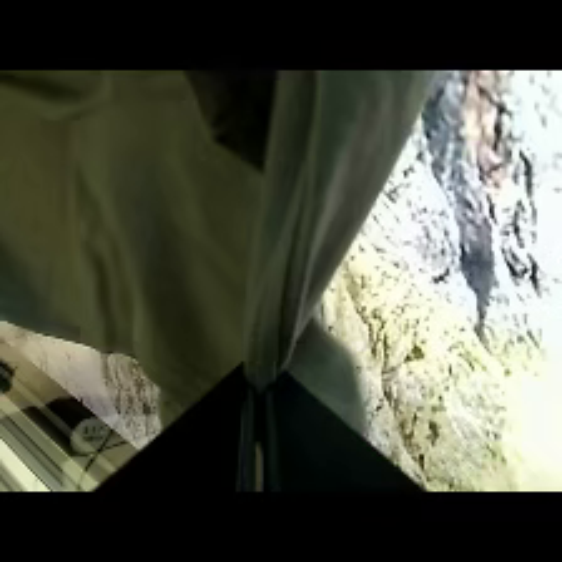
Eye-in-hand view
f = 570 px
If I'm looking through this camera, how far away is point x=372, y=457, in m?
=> about 0.108 metres
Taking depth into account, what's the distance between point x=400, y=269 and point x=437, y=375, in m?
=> about 0.055 metres
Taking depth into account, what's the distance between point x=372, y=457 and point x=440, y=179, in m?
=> about 0.181 metres
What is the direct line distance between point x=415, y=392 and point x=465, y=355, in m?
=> about 0.037 metres
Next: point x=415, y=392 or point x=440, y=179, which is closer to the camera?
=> point x=440, y=179
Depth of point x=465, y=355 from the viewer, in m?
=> about 0.270 metres
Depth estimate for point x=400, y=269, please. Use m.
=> about 0.282 metres
